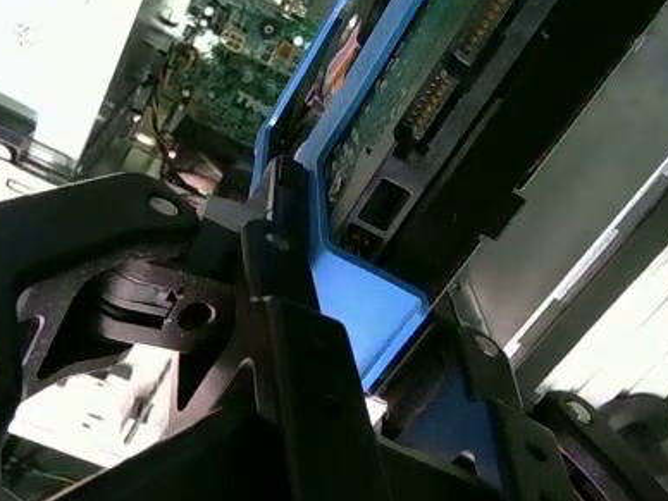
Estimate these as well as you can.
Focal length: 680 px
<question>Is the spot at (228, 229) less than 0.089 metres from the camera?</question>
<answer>No</answer>
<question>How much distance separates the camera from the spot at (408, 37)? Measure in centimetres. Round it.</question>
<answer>Roughly 15 centimetres</answer>
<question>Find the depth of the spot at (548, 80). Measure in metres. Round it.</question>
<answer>Roughly 0.12 metres</answer>
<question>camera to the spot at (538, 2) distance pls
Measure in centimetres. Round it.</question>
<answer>Roughly 12 centimetres</answer>
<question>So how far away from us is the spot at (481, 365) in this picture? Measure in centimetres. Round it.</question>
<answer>Roughly 12 centimetres</answer>
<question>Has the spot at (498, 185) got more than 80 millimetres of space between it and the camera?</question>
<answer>Yes</answer>
